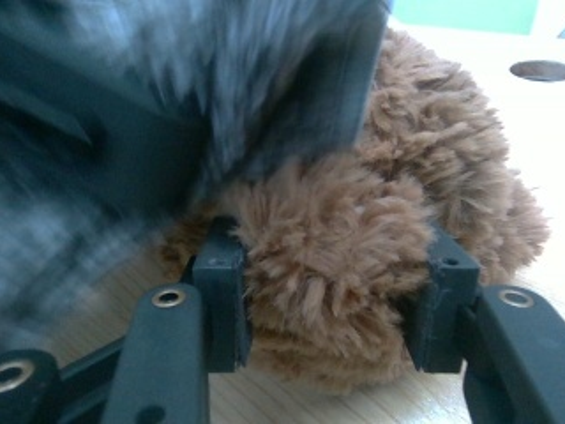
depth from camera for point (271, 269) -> The range from the camera to point (271, 269) is 7.6 cm.
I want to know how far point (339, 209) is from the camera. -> Point (339, 209) has a depth from the camera of 7.9 cm.
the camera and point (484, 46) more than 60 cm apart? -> no
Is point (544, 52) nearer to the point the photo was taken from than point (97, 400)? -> no
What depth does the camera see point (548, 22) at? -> Seen from the camera, point (548, 22) lies at a depth of 149.4 cm.
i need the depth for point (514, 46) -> From the lens, point (514, 46) is about 36.9 cm away.
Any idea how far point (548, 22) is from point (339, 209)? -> In the real scene, point (548, 22) and point (339, 209) are separated by 190.8 cm, point to point.
